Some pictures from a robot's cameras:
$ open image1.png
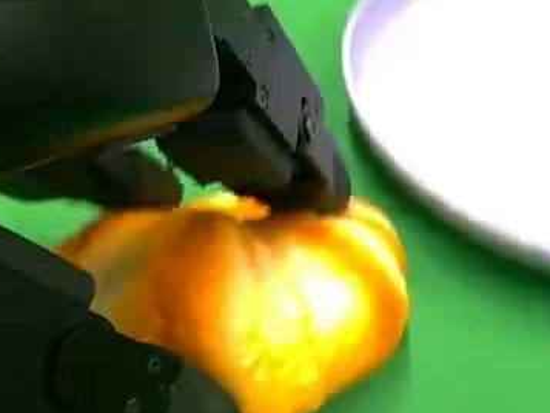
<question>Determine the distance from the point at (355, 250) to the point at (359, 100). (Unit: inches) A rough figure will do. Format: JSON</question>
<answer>{"answer_in": 3}</answer>
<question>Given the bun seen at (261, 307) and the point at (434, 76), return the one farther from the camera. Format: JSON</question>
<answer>{"answer": "point at (434, 76)"}</answer>
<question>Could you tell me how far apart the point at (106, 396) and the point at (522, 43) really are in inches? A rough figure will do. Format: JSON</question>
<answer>{"answer_in": 10}</answer>
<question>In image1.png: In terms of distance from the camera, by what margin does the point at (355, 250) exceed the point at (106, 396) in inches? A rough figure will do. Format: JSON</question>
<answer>{"answer_in": 2}</answer>
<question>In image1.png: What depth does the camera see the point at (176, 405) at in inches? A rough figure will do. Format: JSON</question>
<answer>{"answer_in": 4}</answer>
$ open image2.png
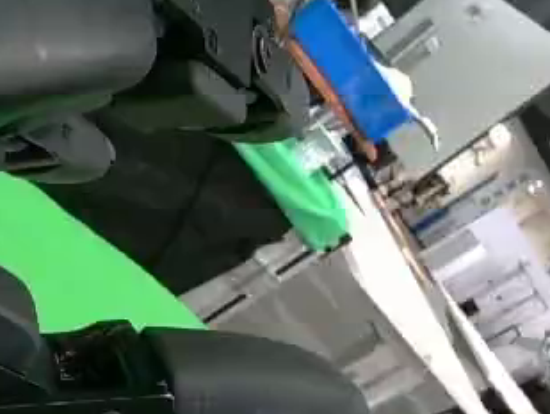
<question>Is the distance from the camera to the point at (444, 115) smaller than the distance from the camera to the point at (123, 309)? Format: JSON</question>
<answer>{"answer": false}</answer>
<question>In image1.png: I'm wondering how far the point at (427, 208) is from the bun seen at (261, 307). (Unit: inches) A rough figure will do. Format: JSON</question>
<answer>{"answer_in": 4}</answer>
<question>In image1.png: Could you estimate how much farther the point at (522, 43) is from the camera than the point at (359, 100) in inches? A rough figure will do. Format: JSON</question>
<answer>{"answer_in": 2}</answer>
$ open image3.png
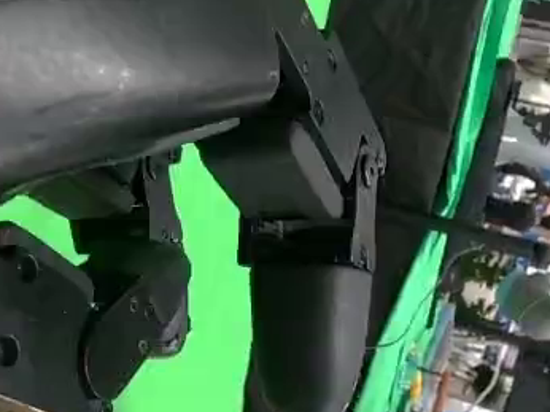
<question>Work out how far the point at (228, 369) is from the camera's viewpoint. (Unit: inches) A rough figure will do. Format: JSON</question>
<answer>{"answer_in": 21}</answer>
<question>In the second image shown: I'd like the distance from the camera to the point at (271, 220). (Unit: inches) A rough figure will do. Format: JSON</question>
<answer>{"answer_in": 42}</answer>
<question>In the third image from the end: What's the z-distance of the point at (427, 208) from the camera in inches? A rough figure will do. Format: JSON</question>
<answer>{"answer_in": 9}</answer>
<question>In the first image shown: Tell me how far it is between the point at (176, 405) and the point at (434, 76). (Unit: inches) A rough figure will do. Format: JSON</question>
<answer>{"answer_in": 8}</answer>
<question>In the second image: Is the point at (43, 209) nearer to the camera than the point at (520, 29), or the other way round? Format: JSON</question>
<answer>{"answer": "point at (43, 209)"}</answer>
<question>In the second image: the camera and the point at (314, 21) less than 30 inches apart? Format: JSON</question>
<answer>{"answer": false}</answer>
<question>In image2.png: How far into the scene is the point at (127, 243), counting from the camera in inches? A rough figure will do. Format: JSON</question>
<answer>{"answer_in": 41}</answer>
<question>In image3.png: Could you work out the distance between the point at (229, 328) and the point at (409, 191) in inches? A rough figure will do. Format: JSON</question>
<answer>{"answer_in": 20}</answer>
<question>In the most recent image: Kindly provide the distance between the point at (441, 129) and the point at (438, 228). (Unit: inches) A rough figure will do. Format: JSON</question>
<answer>{"answer_in": 6}</answer>
